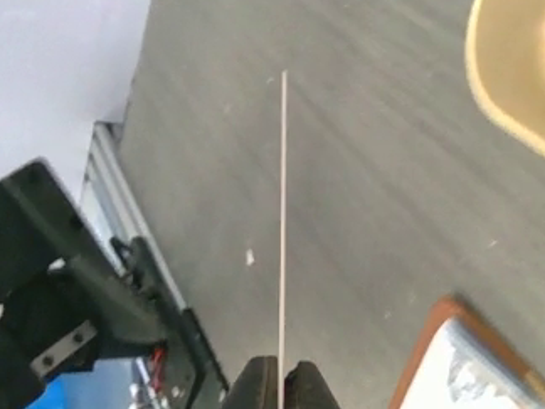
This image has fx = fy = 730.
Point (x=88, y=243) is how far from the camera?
14.3 in
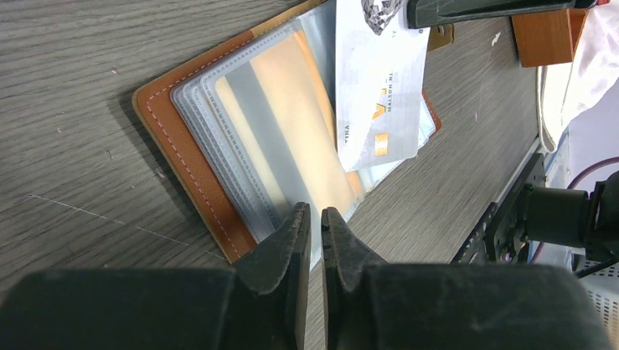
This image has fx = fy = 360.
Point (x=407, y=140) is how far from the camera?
7.6 in
